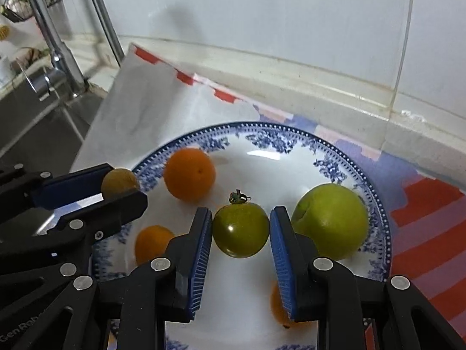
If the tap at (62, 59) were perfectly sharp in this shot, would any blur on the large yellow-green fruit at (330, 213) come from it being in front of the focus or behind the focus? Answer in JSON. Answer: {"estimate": "in front of the focus"}
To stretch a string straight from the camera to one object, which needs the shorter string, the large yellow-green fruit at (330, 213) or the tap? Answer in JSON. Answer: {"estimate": "the large yellow-green fruit"}
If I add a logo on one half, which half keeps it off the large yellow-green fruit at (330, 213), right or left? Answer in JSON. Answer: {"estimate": "left"}
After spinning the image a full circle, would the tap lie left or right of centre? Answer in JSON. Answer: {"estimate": "left"}
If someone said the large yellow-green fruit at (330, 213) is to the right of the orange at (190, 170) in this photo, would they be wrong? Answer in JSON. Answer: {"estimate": "no"}
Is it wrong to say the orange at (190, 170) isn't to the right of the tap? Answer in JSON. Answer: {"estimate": "yes"}
